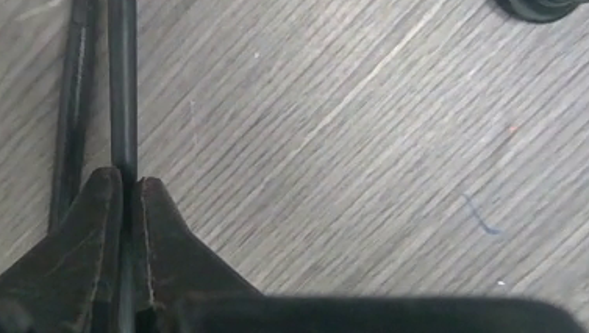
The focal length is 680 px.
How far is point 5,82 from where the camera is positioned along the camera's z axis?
15.6cm

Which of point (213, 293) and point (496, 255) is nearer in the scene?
point (213, 293)

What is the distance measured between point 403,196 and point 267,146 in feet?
0.121

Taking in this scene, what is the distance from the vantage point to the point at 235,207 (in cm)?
17.4

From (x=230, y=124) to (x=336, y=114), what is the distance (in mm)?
26

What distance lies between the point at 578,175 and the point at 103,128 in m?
0.120

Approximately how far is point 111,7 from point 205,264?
8.6 centimetres

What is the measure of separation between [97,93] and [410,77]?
7.7 cm

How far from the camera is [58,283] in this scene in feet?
0.270

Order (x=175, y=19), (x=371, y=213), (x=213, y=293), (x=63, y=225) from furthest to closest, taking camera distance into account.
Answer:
(x=371, y=213) > (x=175, y=19) > (x=63, y=225) > (x=213, y=293)

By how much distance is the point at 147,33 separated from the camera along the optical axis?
16.0cm

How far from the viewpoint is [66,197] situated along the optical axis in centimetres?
16.4

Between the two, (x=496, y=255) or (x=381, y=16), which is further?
(x=496, y=255)

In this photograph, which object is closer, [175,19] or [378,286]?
[175,19]

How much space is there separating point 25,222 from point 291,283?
70mm

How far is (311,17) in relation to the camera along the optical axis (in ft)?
0.548

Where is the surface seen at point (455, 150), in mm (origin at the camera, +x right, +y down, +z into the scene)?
(39, -4, 182)

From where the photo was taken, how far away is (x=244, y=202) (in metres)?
0.174

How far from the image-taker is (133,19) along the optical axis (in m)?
0.157

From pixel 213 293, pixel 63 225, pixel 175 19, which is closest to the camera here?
pixel 213 293

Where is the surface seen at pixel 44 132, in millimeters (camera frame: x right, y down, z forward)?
(-62, -8, 160)

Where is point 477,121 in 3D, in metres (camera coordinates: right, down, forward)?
(0.044, -0.012, 0.181)

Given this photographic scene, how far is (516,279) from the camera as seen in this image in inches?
7.60
